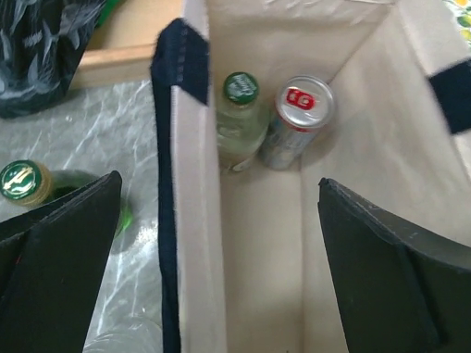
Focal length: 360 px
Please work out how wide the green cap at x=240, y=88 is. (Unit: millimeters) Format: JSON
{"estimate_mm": 26}
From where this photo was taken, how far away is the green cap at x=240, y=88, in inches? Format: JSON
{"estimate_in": 10.6}
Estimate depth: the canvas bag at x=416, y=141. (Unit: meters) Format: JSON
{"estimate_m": 0.231}
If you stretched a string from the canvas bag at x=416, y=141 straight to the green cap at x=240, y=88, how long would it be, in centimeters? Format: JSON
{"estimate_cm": 12.6}
